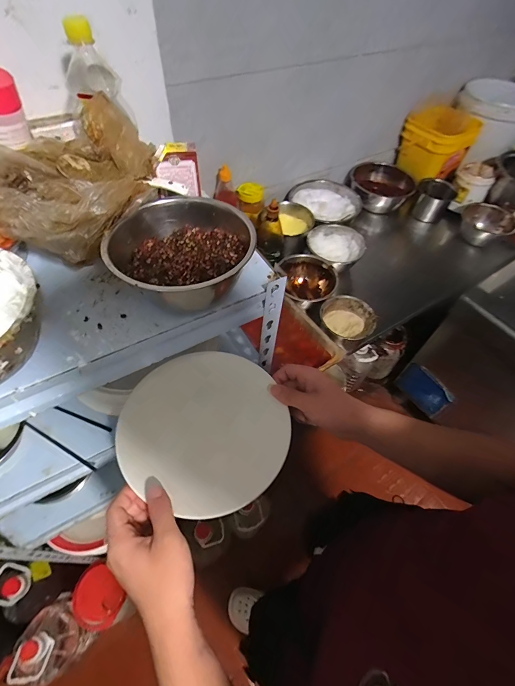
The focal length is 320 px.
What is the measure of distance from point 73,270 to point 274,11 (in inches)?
46.74

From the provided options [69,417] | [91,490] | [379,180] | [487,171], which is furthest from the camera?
[379,180]

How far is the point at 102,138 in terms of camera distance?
43.2 cm

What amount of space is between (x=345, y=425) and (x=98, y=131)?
0.51 metres

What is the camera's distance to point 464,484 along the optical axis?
408mm

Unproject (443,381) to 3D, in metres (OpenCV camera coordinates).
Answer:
(0.718, 0.149, 1.251)

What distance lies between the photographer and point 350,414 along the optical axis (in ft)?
1.38

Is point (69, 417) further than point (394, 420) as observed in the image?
Yes

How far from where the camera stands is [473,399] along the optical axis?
1.22 meters

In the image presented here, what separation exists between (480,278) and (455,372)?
1.125ft

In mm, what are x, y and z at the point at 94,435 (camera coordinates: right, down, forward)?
(-274, 155, 546)

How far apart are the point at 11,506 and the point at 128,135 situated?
572mm

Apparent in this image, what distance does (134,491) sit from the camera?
1.259 ft

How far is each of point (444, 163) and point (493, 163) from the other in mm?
147

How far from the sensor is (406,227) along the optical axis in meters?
1.15

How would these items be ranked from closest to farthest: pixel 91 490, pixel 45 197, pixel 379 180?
1. pixel 45 197
2. pixel 91 490
3. pixel 379 180

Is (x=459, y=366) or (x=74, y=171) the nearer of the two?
(x=74, y=171)

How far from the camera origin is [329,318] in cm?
88.6

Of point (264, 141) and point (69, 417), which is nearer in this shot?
point (69, 417)

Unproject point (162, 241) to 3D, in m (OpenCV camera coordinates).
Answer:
(-0.129, -0.138, 0.440)

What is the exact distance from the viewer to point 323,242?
1023 millimetres

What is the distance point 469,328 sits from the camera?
1.02 metres

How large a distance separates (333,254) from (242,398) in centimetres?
72.9
